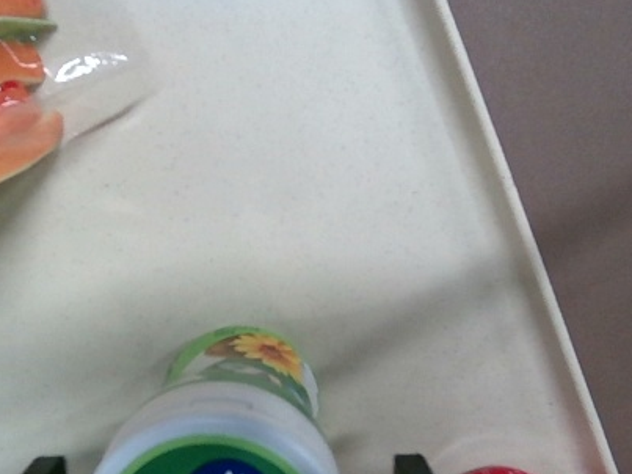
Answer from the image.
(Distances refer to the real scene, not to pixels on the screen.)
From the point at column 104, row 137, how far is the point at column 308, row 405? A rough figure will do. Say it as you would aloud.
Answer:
Eleven centimetres.
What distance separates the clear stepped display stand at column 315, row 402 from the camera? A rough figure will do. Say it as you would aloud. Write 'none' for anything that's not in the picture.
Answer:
none
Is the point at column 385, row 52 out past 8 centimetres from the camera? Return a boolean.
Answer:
True
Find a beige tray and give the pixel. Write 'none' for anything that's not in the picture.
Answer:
column 283, row 164
